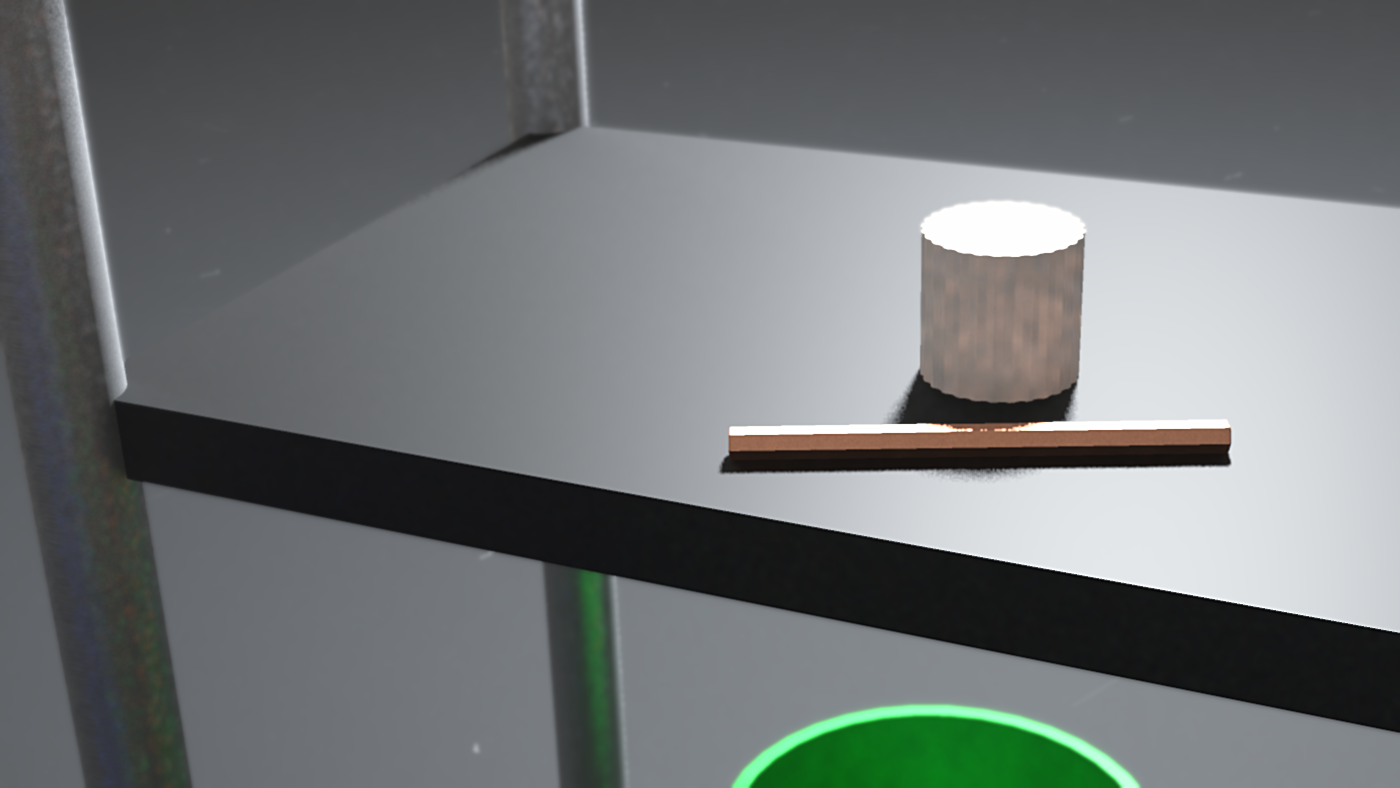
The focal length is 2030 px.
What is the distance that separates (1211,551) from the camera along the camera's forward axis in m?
0.279

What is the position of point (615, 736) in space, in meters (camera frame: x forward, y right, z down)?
(0.545, -0.023, 0.092)

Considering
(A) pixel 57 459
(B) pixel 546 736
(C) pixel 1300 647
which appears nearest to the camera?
(C) pixel 1300 647

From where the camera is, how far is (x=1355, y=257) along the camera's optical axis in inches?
14.99

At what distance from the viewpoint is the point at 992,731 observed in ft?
1.516

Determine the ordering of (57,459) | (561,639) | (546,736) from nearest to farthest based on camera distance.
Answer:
(57,459), (561,639), (546,736)

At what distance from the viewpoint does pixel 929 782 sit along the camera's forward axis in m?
0.472

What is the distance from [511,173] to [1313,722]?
0.332m

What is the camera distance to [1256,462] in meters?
0.304

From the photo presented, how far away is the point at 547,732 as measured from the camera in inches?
25.21

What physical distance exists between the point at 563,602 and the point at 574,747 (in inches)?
1.75

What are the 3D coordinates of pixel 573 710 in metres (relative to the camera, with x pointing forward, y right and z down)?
(0.539, -0.034, 0.084)

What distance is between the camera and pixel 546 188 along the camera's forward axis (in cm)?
43.6

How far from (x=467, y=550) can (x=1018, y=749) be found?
33.3 centimetres

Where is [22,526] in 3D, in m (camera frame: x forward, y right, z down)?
(0.784, -0.262, 0.051)

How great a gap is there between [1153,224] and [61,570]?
0.216 m

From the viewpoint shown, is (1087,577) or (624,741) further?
(624,741)

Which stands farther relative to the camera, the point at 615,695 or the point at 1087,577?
the point at 615,695

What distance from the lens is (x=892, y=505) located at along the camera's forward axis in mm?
295

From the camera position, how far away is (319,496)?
0.329m

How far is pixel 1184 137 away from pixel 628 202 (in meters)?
0.827

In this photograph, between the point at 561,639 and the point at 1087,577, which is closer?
the point at 1087,577

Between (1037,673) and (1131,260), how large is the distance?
0.303 m
